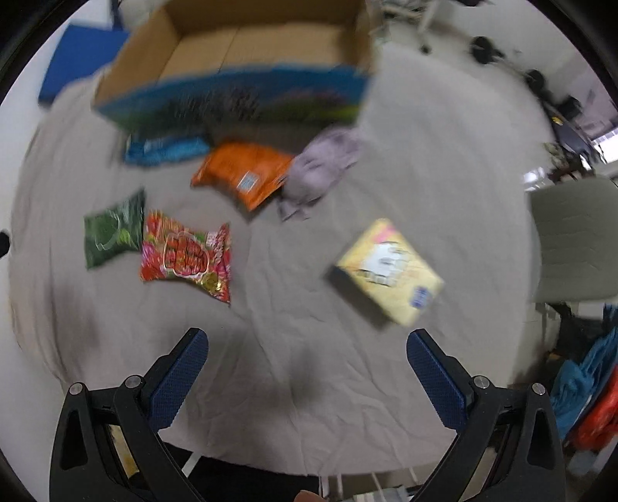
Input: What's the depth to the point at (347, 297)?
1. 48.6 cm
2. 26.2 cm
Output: 2. 26.2 cm
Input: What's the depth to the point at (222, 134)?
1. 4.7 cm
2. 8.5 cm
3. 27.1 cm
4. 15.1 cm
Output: 3. 27.1 cm
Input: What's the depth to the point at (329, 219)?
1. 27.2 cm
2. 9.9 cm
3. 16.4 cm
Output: 1. 27.2 cm
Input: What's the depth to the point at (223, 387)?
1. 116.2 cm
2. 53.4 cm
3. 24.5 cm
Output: 3. 24.5 cm
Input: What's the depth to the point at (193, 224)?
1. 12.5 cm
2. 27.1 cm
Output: 2. 27.1 cm
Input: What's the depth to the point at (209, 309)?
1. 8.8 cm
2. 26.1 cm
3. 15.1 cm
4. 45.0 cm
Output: 2. 26.1 cm
